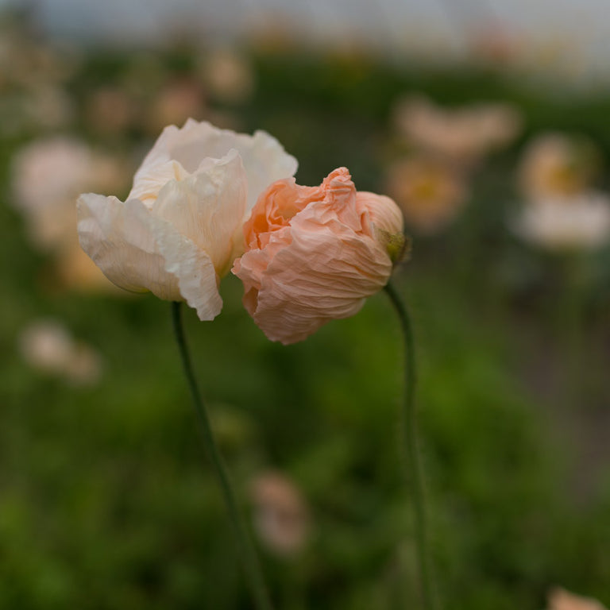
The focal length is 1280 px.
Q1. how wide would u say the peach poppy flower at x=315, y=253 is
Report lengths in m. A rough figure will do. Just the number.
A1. 0.07

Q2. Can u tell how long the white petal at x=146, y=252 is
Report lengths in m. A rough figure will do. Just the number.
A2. 0.06

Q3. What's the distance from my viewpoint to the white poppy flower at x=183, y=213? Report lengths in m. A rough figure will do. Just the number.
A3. 0.47

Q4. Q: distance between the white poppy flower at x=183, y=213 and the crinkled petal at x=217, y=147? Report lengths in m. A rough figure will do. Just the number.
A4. 0.06

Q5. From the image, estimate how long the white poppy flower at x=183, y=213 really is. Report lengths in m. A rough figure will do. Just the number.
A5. 0.08

